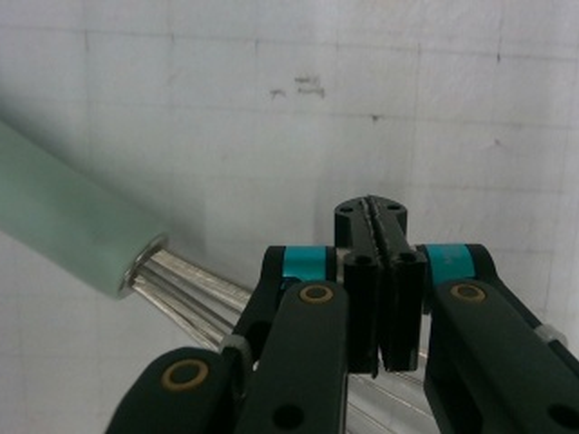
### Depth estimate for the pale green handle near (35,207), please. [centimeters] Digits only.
11.6

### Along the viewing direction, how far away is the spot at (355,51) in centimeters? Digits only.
10.8

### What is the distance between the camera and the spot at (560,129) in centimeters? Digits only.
10.7

